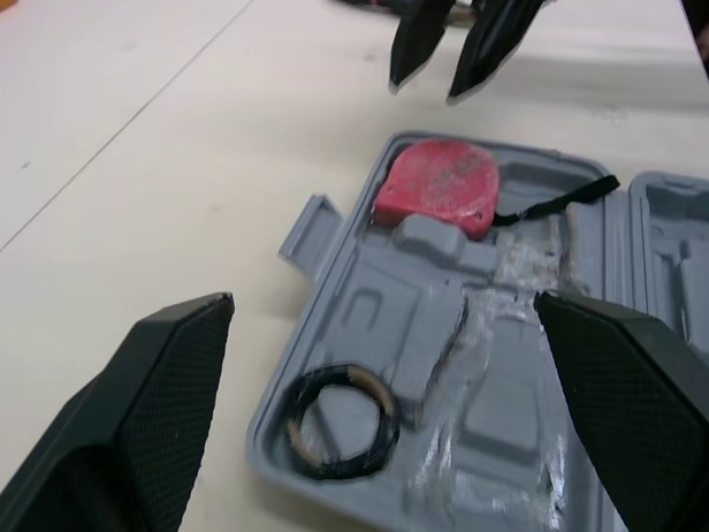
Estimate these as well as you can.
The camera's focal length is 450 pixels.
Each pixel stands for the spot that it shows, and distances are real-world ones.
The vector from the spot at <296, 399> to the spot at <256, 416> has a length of 0.7 in.
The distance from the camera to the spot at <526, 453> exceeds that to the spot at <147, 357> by 4.0 in.
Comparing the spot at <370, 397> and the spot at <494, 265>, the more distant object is the spot at <494, 265>.
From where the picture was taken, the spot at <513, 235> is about 9.0 in away.
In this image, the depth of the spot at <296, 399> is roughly 7.0 in.
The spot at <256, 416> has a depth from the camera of 6.8 in.
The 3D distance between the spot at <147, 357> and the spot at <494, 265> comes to 7.0 in.
